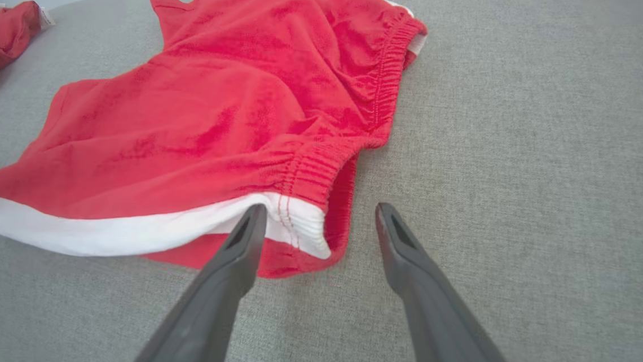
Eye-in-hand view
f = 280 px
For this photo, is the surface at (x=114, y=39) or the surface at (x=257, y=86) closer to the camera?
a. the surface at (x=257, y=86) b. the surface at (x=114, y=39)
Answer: a.
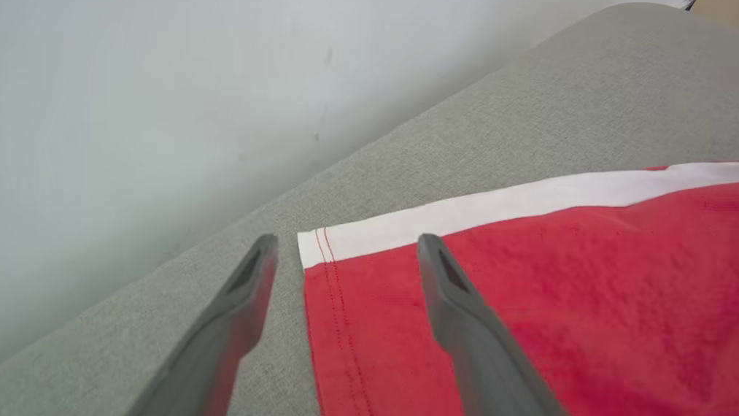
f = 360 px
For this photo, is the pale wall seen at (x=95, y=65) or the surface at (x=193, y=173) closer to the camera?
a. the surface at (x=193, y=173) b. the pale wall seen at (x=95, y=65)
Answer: b.
